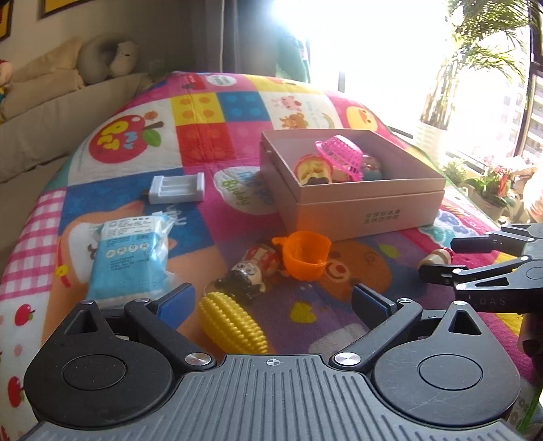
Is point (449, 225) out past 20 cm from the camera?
Yes

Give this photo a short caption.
Gripper over a colorful, cluttered tabletop

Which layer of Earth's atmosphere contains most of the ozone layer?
The stratosphere

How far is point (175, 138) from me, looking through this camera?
Roughly 41.2 cm

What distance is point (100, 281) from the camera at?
Roughly 16.4 cm

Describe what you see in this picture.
Several small toy-like objects and packages lie on a table with a colorful patchwork-patterned cover, next to an open box holding a few more items, with black gripper parts in the foreground and a bright window and cushioned seating behind.

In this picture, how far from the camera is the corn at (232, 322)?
Roughly 15.6 cm

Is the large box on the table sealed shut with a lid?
No, the box is open at the top.

